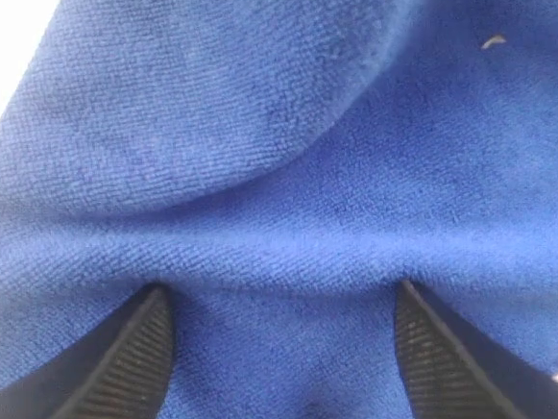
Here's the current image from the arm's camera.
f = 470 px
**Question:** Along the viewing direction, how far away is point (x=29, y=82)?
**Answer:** 4.0 inches or so.

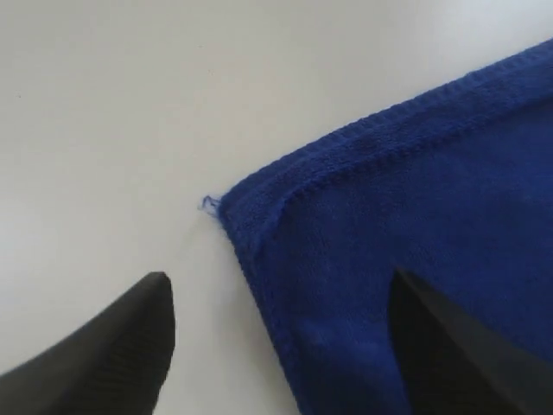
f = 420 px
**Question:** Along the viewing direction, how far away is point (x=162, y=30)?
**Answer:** 7.5 inches or so.

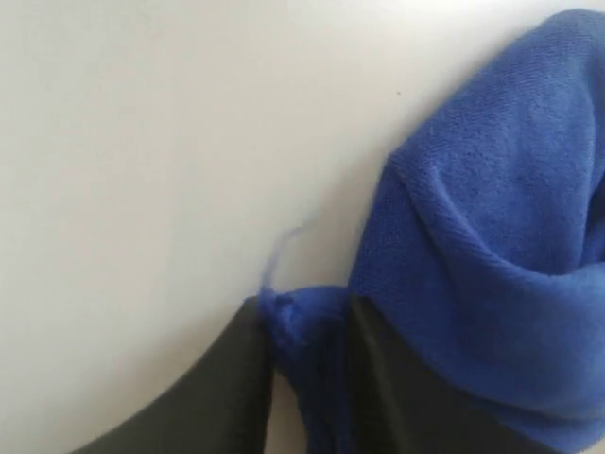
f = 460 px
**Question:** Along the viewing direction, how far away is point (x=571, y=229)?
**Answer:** 5.7 inches or so.

